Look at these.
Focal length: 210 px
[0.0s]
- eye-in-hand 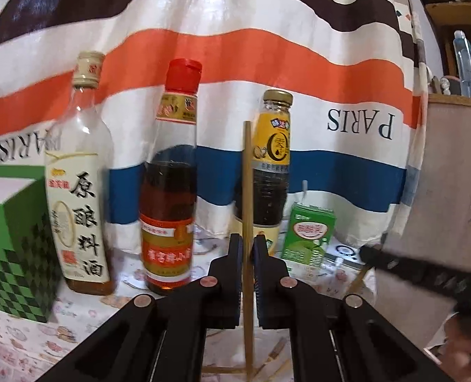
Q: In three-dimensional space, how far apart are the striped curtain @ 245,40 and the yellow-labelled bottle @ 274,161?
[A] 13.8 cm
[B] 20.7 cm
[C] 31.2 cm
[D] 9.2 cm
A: [A] 13.8 cm
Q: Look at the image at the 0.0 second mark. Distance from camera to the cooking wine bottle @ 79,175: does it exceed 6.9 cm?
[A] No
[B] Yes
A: [B] Yes
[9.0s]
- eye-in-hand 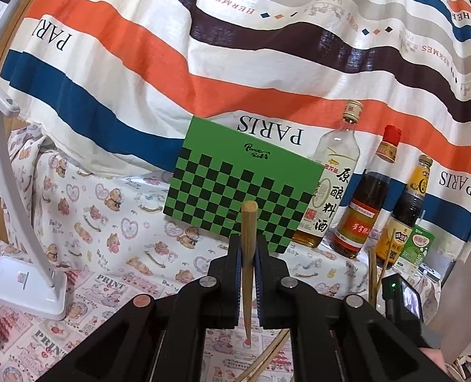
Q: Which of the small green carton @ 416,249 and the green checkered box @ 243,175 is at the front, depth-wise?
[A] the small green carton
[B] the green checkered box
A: [B] the green checkered box
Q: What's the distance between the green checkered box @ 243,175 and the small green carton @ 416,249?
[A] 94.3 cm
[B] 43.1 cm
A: [B] 43.1 cm
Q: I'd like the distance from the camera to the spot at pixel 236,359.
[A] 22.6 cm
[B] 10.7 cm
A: [A] 22.6 cm
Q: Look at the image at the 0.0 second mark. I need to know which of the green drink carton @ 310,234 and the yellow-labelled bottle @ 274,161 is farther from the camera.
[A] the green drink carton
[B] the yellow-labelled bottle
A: [A] the green drink carton
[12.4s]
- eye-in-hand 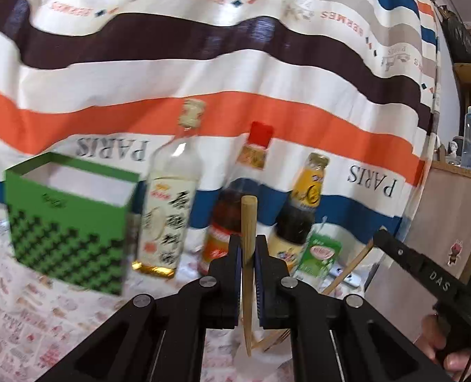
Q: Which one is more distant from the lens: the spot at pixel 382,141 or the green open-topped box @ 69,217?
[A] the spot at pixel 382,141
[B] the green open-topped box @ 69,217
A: [A] the spot at pixel 382,141
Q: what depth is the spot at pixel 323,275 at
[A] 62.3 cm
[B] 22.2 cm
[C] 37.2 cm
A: [C] 37.2 cm
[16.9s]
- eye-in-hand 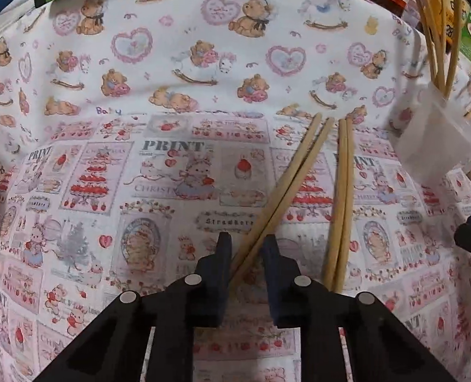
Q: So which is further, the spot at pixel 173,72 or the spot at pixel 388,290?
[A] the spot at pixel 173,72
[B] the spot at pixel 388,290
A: [A] the spot at pixel 173,72
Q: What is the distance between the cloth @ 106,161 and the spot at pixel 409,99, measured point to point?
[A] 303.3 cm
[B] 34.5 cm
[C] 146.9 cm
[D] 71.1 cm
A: [B] 34.5 cm
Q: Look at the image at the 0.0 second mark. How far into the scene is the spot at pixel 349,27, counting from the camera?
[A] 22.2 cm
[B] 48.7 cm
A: [A] 22.2 cm
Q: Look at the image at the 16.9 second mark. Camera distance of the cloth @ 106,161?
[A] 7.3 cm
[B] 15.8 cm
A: [B] 15.8 cm
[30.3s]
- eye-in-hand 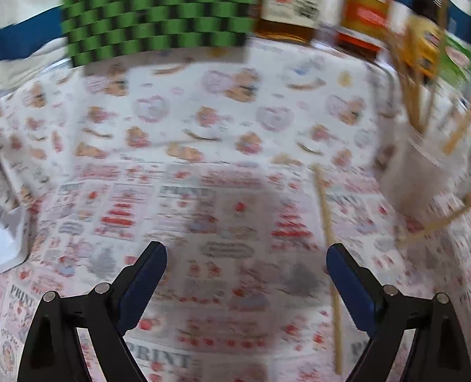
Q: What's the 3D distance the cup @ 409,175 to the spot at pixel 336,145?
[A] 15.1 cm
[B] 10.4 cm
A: [B] 10.4 cm
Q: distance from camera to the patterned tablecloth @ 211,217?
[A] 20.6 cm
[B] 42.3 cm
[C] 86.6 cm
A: [A] 20.6 cm
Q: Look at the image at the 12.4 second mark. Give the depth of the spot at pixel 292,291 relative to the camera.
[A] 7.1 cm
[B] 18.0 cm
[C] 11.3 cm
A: [A] 7.1 cm
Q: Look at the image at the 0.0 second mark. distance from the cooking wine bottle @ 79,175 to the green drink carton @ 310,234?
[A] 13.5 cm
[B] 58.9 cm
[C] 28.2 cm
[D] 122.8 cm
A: [C] 28.2 cm
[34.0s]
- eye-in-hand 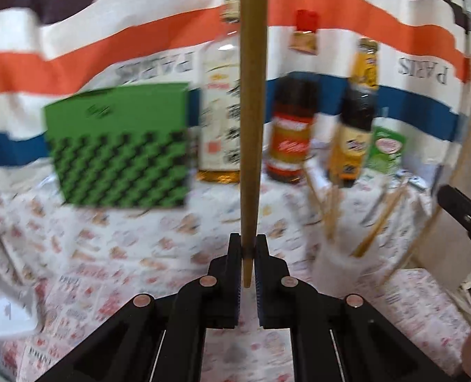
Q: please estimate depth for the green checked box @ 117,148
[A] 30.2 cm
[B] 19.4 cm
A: [B] 19.4 cm
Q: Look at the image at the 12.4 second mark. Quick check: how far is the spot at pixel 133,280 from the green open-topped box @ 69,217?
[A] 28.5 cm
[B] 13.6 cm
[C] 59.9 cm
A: [B] 13.6 cm
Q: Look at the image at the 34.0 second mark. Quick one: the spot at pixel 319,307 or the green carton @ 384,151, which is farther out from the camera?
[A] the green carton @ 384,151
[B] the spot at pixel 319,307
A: [A] the green carton @ 384,151
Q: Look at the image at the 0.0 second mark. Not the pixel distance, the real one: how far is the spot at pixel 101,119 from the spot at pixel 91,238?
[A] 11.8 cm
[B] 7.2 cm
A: [A] 11.8 cm
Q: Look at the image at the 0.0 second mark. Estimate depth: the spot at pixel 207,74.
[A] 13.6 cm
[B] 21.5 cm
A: [B] 21.5 cm
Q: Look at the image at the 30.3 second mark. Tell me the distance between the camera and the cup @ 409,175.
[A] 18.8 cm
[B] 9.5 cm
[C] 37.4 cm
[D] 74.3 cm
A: [A] 18.8 cm
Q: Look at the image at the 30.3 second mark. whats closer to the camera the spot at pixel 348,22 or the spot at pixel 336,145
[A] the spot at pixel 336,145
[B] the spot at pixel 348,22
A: [B] the spot at pixel 348,22
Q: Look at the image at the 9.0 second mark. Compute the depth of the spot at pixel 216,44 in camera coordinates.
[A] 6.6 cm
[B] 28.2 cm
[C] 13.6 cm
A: [B] 28.2 cm
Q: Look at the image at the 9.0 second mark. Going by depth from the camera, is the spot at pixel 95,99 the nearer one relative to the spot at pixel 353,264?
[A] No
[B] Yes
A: [B] Yes
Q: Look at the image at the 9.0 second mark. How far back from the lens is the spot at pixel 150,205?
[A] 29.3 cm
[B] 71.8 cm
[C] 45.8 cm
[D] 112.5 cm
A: [A] 29.3 cm
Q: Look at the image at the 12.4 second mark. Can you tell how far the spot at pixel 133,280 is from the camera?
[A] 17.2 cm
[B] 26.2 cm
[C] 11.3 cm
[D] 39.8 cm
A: [B] 26.2 cm
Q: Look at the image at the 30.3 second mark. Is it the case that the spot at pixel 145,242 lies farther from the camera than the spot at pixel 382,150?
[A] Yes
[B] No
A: [B] No
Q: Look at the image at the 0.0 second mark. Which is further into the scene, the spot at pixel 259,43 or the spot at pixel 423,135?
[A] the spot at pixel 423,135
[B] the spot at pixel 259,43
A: [A] the spot at pixel 423,135
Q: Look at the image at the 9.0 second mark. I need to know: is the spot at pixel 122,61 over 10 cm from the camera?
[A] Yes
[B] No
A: [A] Yes
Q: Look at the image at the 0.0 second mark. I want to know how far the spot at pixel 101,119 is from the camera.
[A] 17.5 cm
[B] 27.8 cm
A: [A] 17.5 cm
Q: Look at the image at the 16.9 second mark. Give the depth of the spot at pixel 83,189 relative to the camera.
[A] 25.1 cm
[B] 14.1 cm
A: [B] 14.1 cm
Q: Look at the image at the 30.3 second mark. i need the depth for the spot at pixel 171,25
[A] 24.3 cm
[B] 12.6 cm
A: [B] 12.6 cm
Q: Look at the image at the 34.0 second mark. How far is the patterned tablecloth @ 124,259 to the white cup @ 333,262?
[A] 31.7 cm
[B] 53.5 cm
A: [A] 31.7 cm
